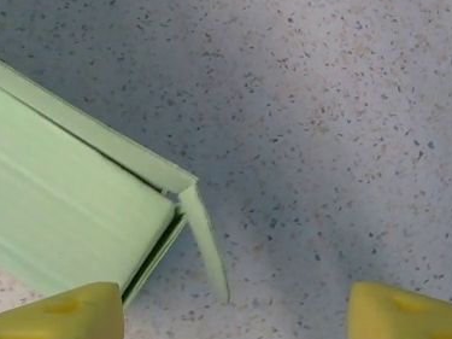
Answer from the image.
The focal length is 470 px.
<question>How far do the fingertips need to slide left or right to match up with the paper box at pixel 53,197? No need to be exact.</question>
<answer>Left by 5 cm.</answer>
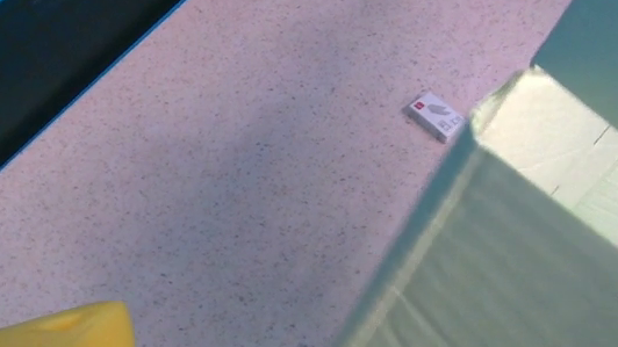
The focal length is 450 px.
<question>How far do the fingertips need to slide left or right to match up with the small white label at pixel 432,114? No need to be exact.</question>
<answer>Right by 13 cm.</answer>
